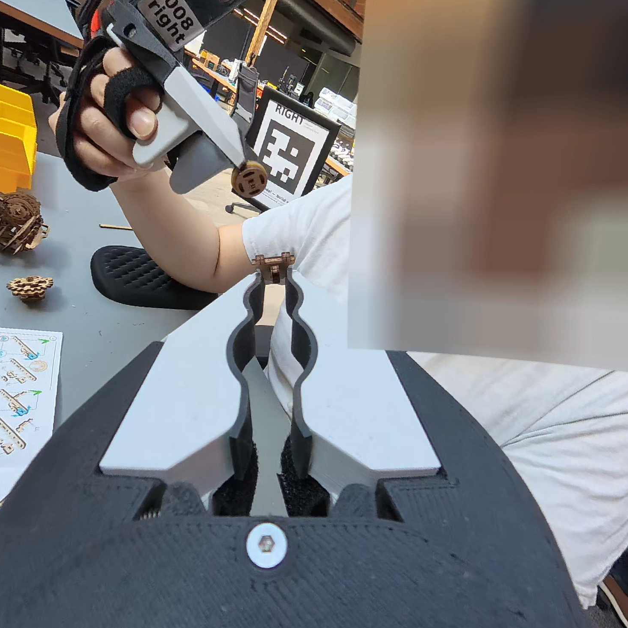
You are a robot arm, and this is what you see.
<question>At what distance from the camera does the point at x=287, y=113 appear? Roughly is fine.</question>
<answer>about 91 centimetres</answer>
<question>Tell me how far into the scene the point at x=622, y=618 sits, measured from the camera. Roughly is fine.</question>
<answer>about 148 centimetres</answer>
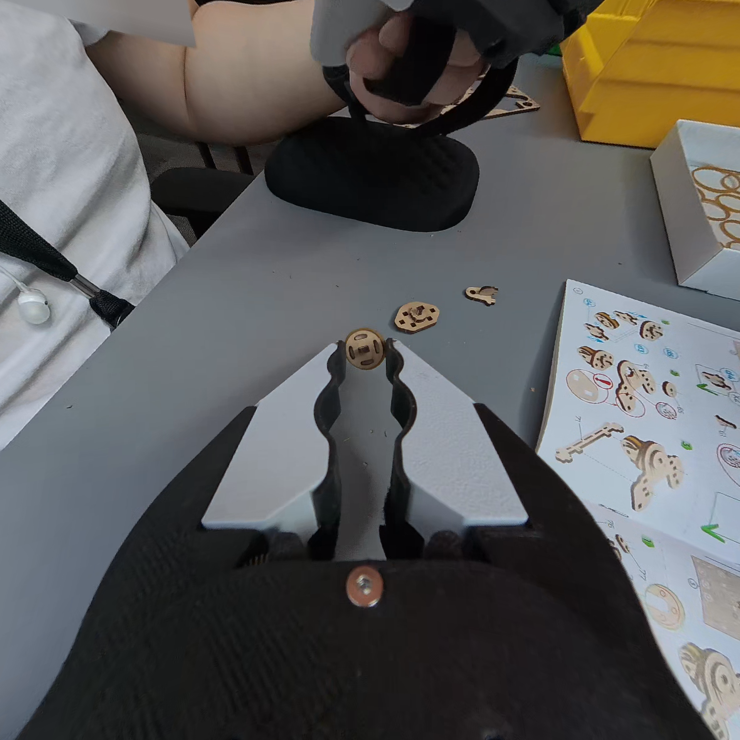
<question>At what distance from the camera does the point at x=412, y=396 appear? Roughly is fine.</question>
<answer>about 10 centimetres</answer>
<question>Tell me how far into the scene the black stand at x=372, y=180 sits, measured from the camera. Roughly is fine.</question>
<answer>about 25 centimetres</answer>
